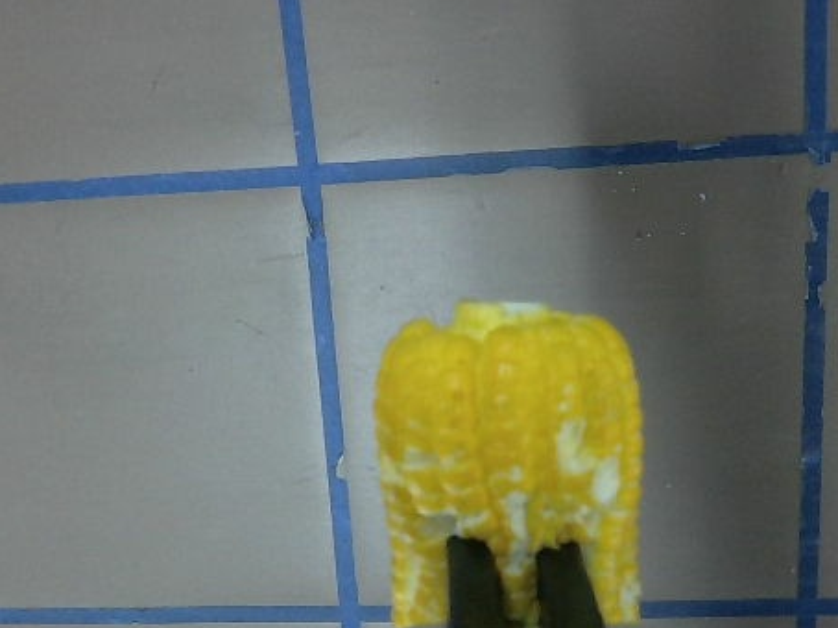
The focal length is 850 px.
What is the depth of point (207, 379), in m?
0.438
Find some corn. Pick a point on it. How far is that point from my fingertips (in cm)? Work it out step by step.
Where the fingertips would meet: at (510, 590), depth: about 16.0 cm
Corn: at (510, 446), depth: about 14.5 cm
Ahead = object depth - fingertip depth = 14.5 - 16.0 = -1.5 cm
Right of the fingertips: about -0.1 cm
Down from the fingertips: about -3.0 cm
Total distance = sqrt(ahead^2 + right^2 + down^2) = sqrt((-1.5)^2 + (-0.1)^2 + (-3.0)^2) = 3.4 cm
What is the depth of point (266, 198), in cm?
41.5
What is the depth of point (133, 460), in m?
0.451
